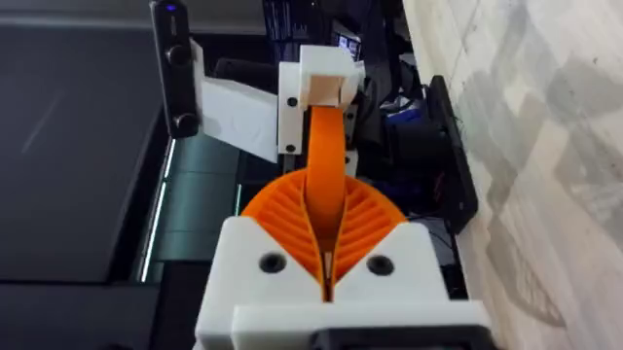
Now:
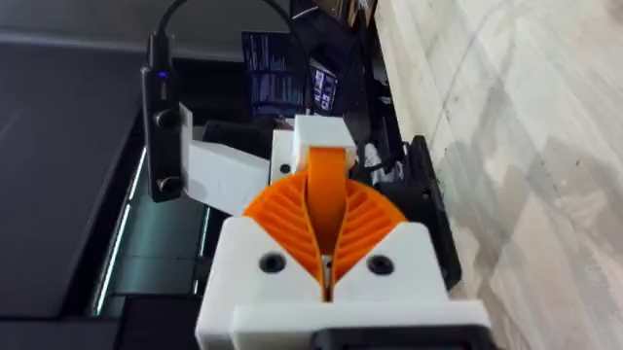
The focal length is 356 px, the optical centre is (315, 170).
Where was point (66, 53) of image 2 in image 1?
[96, 35]
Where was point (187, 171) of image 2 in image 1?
[201, 108]
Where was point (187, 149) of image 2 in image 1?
[199, 85]
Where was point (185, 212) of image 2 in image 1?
[218, 181]
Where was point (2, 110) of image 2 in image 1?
[42, 92]
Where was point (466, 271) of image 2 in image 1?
[482, 203]
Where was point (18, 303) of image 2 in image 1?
[70, 270]
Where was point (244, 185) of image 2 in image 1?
[252, 119]
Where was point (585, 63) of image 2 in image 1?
out of view
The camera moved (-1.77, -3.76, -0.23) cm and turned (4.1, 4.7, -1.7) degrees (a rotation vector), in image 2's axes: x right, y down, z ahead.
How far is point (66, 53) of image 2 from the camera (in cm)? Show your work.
In image 1: (96, 35)
Lens distortion: small
Corrected for the turn = (96, 35) rotated by (-4.1, -4.7, 1.7) degrees = (64, 50)
Parallax in y = 50 - 53 = -3 px, too small to triangulate
Depth ≈ 333.3 cm
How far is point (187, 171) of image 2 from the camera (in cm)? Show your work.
In image 1: (201, 108)
Lens distortion: small
Corrected for the turn = (201, 108) rotated by (-4.1, -4.7, 1.7) degrees = (171, 129)
Parallax in y = 129 - 171 = -42 px
Pixels from centre = 129 - 170 = -41 px
Depth = (focal length · move down - pixels from centre · move ahead) / parallax = (356 · (-3.76) - (-41) · (-0.23)) / (-42) = (-1338.56 - 9.43) / (-42) = -1347.99 / (-42) = 32.1 cm
